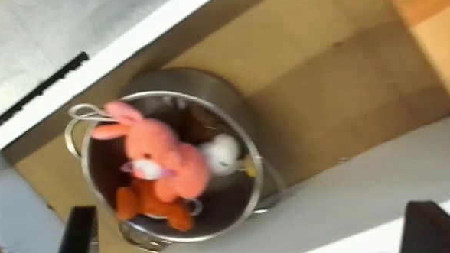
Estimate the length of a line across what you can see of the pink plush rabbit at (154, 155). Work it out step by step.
Actual span ≈ 7.6 cm
Opposite edges: (113, 123), (202, 192)
Span in pixels = sqrt((202 - 113)^2 + (192 - 123)^2) = 113 px
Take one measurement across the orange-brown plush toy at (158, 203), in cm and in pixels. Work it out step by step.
Actual span ≈ 5.3 cm
Opposite edges: (116, 196), (188, 209)
Span in pixels = sqrt((188 - 116)^2 + (209 - 196)^2) = 73 px
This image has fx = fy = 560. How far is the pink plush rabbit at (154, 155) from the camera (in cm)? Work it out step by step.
Distance from the camera = focal length * actual span / span in pixels = 560 * 7.6 / 113 = 37.7 cm
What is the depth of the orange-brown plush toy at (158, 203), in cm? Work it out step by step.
Distance from the camera = focal length * actual span / span in pixels = 560 * 5.3 / 73 = 40.7 cm
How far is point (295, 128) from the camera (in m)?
0.399
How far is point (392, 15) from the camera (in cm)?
34.4
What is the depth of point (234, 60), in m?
0.388
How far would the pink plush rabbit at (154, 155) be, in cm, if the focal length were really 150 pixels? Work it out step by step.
Distance from the camera = focal length * actual span / span in pixels = 150 * 7.6 / 113 = 10.1 cm
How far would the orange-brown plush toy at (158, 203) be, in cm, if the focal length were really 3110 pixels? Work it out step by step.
Distance from the camera = focal length * actual span / span in pixels = 3110 * 5.3 / 73 = 225.8 cm
